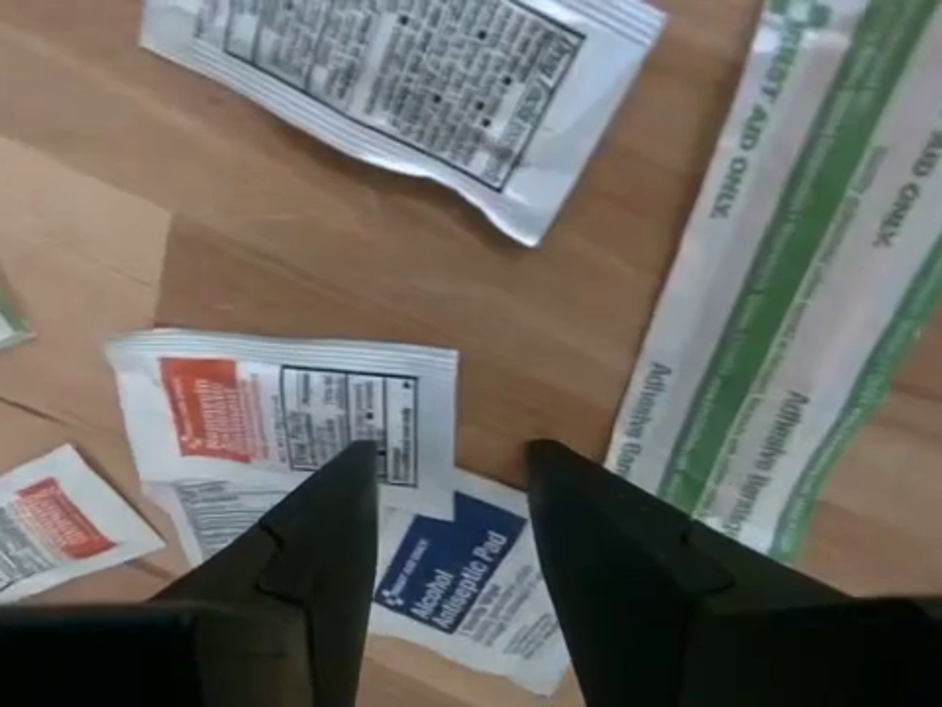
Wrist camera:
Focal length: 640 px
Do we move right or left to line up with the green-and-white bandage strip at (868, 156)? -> The lateral correction needed for the green-and-white bandage strip at (868, 156) is to the right.
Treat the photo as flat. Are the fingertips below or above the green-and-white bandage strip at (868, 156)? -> In the photo, the fingertips are below the green-and-white bandage strip at (868, 156).
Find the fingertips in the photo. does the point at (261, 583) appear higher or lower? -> The point at (261, 583) is lower in the photo.
